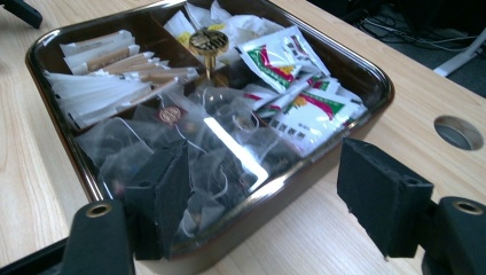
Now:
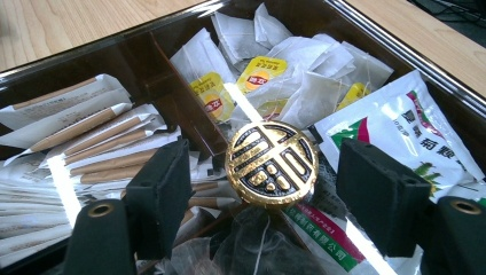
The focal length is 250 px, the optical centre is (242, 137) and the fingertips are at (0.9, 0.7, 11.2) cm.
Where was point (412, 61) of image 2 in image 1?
[294, 22]
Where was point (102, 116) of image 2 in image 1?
[122, 51]
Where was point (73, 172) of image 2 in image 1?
[110, 73]
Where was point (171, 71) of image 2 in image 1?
[163, 33]
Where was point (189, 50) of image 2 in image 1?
[172, 23]
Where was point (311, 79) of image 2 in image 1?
[239, 31]
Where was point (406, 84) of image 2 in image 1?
[290, 31]
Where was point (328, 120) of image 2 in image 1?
[245, 44]
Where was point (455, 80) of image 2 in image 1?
[317, 30]
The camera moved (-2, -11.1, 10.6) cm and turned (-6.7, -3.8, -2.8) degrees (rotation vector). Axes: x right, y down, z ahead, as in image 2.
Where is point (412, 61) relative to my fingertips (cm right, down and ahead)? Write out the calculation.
In image 1: (294, 22)
Lens distortion: small
Without the rotation = (294, 22) rotated by (6.7, 3.8, 2.8) degrees = (322, -15)
Disparity in x = 322 − 412 = -90 px
Pixels from centre = 322 − 242 = 80 px
Depth = (focal length × move right − pixels from centre × move ahead) / disparity = (250 × (-2) − 80 × 10.6) / (-90) = (-500 − 848) / (-90) = -1348 / (-90) = 15.0 cm
Right of the camera = (x − centre x) × depth / focal length = (412 − 242) × 15.0 / 250 = 10.2 cm
Down from the camera = (y − centre y) × depth / focal length = (61 − 137) × 15.0 / 250 = -4.6 cm
Offset = (right, down, depth) − fingertips = (10.2, -4.6, 15.0) − (0.9, 0.7, 11.2) = (9.3, -5.3, 3.8) cm
Would the fingertips close on that exact spot? no
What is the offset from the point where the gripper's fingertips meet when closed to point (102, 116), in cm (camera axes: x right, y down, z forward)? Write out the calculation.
In image 1: (122, 51)
Lens distortion: small
Without the rotation = (122, 51) rotated by (6.7, 3.8, 2.8) degrees = (142, 14)
Disparity in y = 14 − 116 = -102 px
Pixels from centre = 14 − 137 = -123 px
Depth = (focal length × move down − pixels from centre × move ahead) / disparity = (250 × (-11.1) − (-123) × 10.6) / (-102) = (-2775 − (-1303.8)) / (-102) = -1471.2 / (-102) = 14.4 cm
Right of the camera = (x − centre x) × depth / focal length = (102 − 242) × 14.4 / 250 = -8.1 cm
Down from the camera = (y − centre y) × depth / focal length = (116 − 137) × 14.4 / 250 = -1.2 cm
Offset = (right, down, depth) − fingertips = (-8.1, -1.2, 14.4) − (0.9, 0.7, 11.2) = (-9.0, -1.9, 3.2) cm
Would the fingertips close on that exact spot? no
